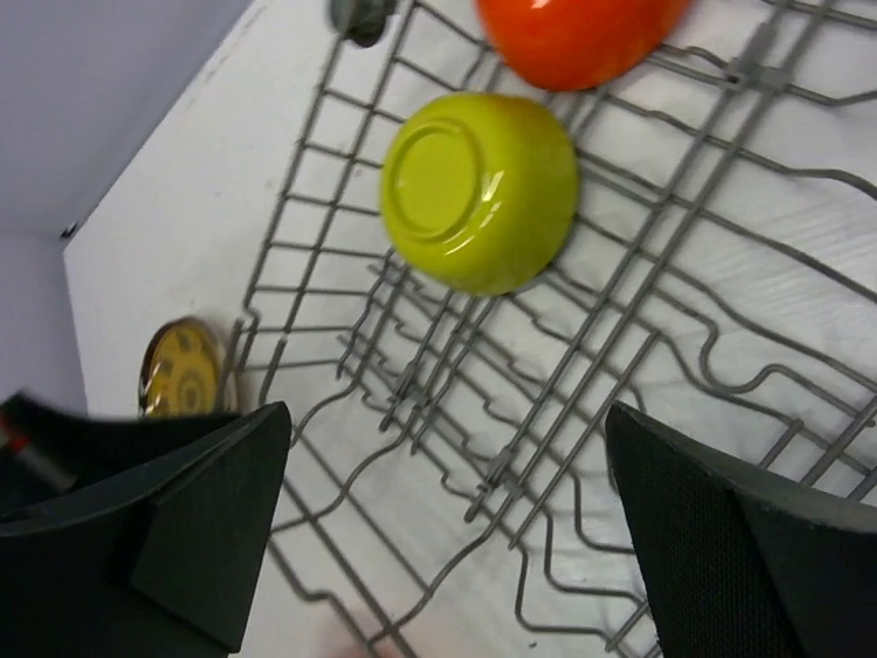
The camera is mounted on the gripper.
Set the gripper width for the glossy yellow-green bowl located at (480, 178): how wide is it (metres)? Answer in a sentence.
To grasp the glossy yellow-green bowl located at (480, 178), the gripper must open about 0.101 m.
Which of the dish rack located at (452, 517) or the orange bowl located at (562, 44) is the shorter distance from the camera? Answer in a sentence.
Out of the dish rack located at (452, 517) and the orange bowl located at (562, 44), closest to the camera is the orange bowl.
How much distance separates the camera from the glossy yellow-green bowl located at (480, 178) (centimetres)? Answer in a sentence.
The glossy yellow-green bowl located at (480, 178) is at a depth of 25.1 cm.
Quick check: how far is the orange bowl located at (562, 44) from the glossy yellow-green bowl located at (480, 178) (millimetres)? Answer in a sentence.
The Euclidean distance from the orange bowl located at (562, 44) to the glossy yellow-green bowl located at (480, 178) measures 69 mm.
